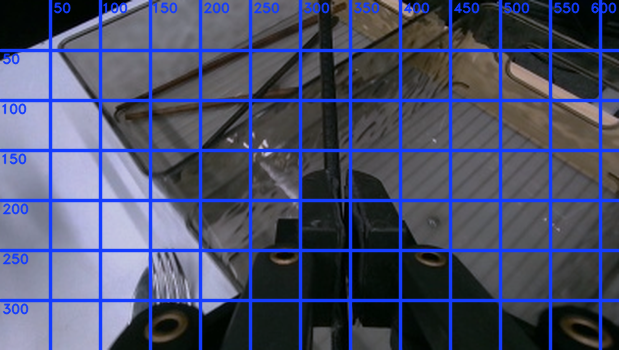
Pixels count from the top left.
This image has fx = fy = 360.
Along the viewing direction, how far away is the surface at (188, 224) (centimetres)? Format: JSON {"result_cm": 17.4}
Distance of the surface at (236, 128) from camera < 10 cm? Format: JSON {"result": false}
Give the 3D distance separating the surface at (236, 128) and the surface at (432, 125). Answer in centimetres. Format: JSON {"result_cm": 17.0}
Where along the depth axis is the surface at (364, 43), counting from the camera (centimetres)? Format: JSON {"result_cm": 35.1}
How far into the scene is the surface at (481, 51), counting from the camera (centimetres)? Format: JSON {"result_cm": 28.4}
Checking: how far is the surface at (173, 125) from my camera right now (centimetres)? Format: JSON {"result_cm": 30.4}
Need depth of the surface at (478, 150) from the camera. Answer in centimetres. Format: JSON {"result_cm": 28.0}
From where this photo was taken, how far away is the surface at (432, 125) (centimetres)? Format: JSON {"result_cm": 29.5}
